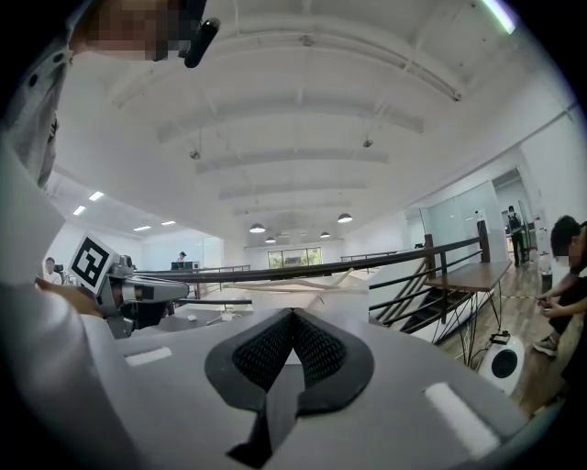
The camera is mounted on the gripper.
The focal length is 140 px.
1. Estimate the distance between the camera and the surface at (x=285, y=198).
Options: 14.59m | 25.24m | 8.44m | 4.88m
4.88m
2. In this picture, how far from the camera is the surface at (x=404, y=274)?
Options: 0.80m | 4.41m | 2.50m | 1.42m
2.50m
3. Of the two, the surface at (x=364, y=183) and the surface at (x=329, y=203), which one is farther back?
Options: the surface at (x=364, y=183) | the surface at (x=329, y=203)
the surface at (x=329, y=203)
